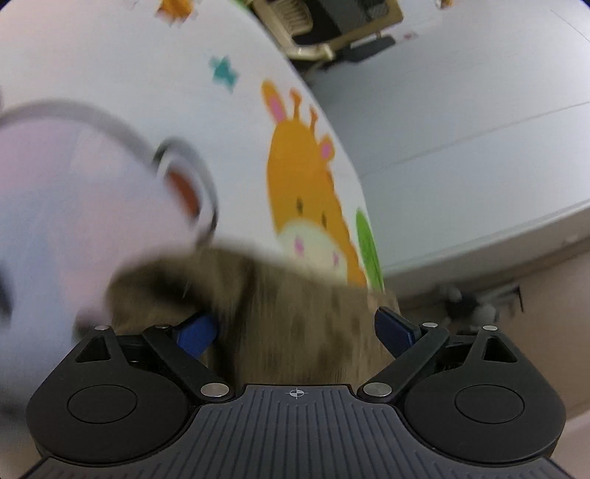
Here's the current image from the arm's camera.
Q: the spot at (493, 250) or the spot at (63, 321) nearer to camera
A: spot at (63, 321)
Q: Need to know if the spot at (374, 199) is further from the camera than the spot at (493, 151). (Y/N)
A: Y
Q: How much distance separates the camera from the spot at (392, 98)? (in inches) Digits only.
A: 42.6
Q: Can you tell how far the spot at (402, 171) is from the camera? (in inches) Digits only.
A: 37.9
